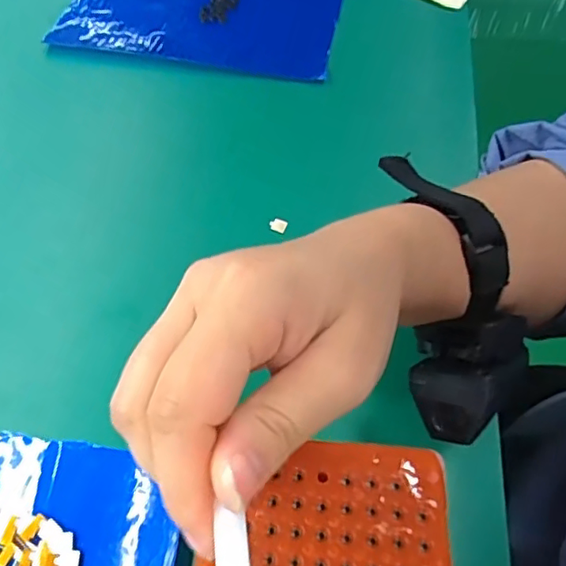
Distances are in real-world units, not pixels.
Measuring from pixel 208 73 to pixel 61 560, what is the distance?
319 mm

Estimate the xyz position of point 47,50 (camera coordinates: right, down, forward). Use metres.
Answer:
(-0.185, -0.182, 0.421)

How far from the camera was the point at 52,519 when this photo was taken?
0.265m

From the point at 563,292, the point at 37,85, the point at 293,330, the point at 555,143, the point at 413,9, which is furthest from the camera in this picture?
the point at 413,9

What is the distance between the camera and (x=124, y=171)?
1.211ft

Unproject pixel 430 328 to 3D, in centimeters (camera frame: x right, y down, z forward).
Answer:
(6.4, 1.9, 25.3)

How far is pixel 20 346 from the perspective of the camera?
0.309 metres

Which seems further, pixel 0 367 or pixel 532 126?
pixel 532 126

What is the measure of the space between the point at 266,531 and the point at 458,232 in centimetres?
13.6

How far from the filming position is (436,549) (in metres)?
0.197

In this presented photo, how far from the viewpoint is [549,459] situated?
12.78 inches

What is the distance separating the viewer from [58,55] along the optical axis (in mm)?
418

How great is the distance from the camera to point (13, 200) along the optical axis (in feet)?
1.141

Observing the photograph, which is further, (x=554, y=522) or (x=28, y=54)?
(x=28, y=54)

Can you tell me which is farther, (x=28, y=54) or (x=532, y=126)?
(x=28, y=54)

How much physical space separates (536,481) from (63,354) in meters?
0.265

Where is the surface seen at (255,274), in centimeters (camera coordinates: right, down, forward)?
(-0.8, -0.2, 15.8)

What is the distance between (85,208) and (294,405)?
0.244m

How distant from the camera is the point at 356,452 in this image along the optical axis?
0.690 feet

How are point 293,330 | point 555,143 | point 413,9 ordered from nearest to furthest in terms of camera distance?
point 293,330, point 555,143, point 413,9

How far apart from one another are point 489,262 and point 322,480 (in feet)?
0.370

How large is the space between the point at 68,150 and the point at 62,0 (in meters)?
0.180

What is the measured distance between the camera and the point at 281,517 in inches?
7.94
